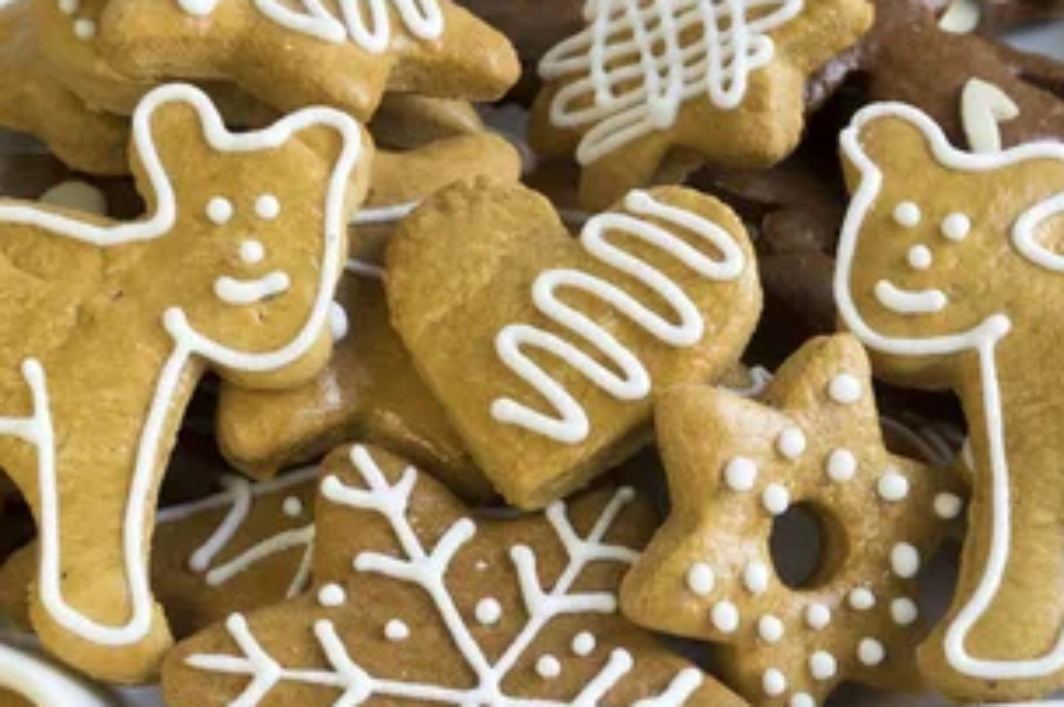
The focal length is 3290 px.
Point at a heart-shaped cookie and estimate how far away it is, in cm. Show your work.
Position in the image: (565, 323)
Edges: (407, 348), (757, 285)
Apparent span = √((757 − 407)² + (348 − 285)²) = 356 px
Actual span ≈ 4.2 cm
Depth = focal length × actual span / apparent span = 3290 × 4.2 / 356 = 38.8 cm
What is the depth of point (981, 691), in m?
0.368
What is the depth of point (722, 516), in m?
0.373
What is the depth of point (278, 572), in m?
0.393
